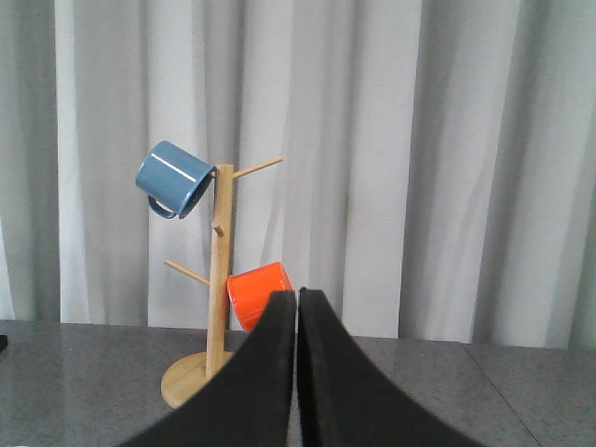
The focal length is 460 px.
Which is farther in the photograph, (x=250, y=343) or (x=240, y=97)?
(x=240, y=97)

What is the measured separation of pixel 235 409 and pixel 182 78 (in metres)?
0.658

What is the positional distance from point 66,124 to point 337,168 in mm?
396

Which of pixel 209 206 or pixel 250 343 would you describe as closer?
pixel 250 343

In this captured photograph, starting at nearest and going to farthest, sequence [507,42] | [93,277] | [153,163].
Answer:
[153,163] < [507,42] < [93,277]

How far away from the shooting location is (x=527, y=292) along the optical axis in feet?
2.457

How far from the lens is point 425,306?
29.71 inches

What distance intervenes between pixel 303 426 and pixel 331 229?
2.036 ft

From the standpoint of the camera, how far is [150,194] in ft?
1.765

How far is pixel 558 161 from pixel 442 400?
39.2cm

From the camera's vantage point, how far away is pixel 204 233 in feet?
2.317

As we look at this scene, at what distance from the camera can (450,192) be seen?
70.5 cm

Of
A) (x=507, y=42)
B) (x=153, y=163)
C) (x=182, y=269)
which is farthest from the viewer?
(x=507, y=42)

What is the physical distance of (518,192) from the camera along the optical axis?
2.361 ft

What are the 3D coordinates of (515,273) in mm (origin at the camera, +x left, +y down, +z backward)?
(-355, 98, -745)

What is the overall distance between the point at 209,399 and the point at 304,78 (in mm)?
636

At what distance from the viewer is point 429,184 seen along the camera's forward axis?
0.710 meters

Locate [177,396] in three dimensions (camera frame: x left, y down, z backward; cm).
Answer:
(14.2, 22.1, -55.5)

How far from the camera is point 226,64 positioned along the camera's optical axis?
2.215ft

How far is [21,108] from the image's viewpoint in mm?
690

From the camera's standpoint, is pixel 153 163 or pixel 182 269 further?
pixel 182 269

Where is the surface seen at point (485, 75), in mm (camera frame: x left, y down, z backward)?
(-273, -196, -663)

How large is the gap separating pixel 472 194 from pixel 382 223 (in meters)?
0.144
